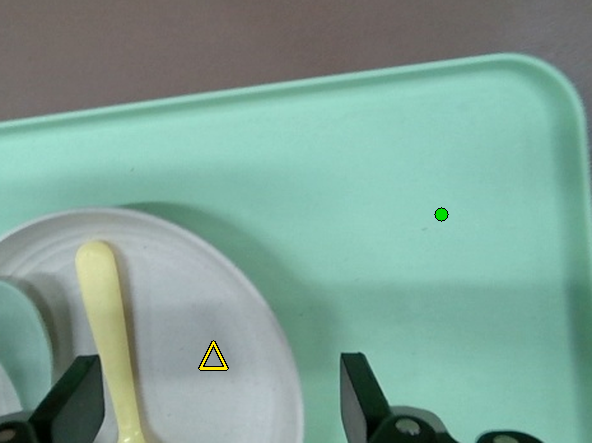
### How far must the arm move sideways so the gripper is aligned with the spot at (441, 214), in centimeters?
right: 10.2 cm

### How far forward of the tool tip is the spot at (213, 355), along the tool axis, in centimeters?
8.7 cm

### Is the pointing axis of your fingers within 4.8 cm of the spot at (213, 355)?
yes

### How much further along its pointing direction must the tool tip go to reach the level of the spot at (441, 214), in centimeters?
7.7 cm

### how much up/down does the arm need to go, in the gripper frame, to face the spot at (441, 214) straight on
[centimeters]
up: 3.9 cm

